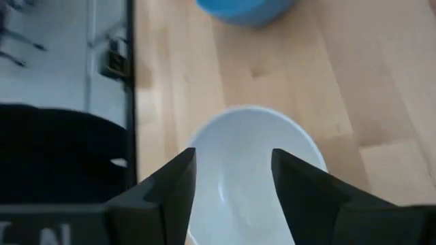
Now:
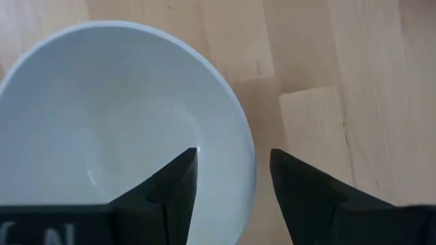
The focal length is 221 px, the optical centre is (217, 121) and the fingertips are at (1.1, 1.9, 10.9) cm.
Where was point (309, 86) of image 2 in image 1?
[386, 139]
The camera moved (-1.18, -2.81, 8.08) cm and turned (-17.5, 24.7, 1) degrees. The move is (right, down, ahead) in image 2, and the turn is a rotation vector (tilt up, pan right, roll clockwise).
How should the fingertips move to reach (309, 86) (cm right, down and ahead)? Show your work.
Same point in image 1: (386, 139)
Lens distortion: small
Corrected for the turn = (386, 139) rotated by (17.5, -24.7, -1) degrees = (268, 71)
Disparity in x = 268 - 309 = -41 px
Pixels from centre = 268 - 217 = 51 px
Depth = (focal length * move right - pixels from centre * move ahead) / disparity = (221 * (-1.18) - 51 * 8.08) / (-41) = (-260.78 - 412.08) / (-41) = -672.86 / (-41) = 16.4 cm
Right of the camera = (x - centre x) * depth / focal length = (309 - 217) * 16.4 / 221 = 6.8 cm
Down from the camera = (y - centre y) * depth / focal length = (86 - 121) * 16.4 / 221 = -2.6 cm
Offset = (right, down, depth) - fingertips = (6.8, -2.6, 16.4) - (1.1, 1.9, 10.9) = (5.7, -4.5, 5.5) cm
Between the fingers? no
